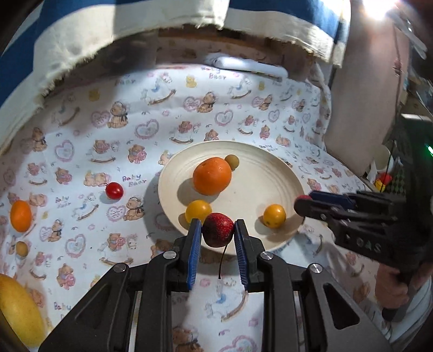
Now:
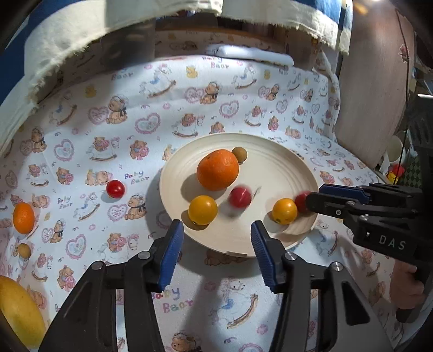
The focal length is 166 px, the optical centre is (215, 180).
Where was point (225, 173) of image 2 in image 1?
[219, 179]
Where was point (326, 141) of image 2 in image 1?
[315, 149]
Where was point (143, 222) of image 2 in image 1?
[142, 223]
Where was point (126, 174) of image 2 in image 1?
[124, 177]
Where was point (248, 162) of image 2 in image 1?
[240, 169]
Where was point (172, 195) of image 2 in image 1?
[170, 198]
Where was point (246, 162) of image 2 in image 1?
[238, 169]
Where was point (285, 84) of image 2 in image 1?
[278, 95]
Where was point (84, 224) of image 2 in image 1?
[83, 224]
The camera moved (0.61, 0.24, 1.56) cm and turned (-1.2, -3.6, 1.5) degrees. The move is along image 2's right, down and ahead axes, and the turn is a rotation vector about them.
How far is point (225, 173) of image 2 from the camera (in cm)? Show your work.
In image 1: (219, 179)
Lens distortion: small
Corrected for the turn = (219, 179) rotated by (1.2, 3.6, -1.5) degrees = (229, 175)
Disparity in x = 229 − 225 = 4 px, too small to triangulate
Depth by eye ≈ 17.4 cm
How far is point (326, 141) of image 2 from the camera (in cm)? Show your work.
In image 1: (315, 149)
Lens distortion: too large to triangulate
Depth by eye ≈ 37.5 cm
